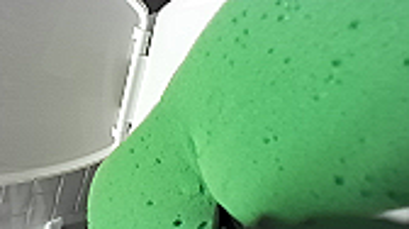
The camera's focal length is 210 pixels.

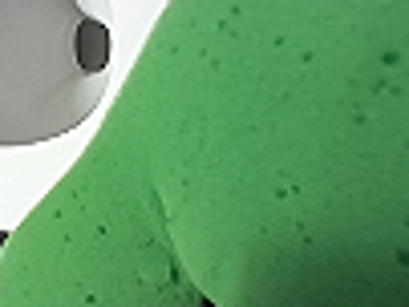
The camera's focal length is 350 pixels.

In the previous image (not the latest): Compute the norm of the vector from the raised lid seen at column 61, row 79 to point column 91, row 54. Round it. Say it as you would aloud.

six centimetres

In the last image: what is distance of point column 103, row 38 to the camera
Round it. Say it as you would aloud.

fifty-three centimetres

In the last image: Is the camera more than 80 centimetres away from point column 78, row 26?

no

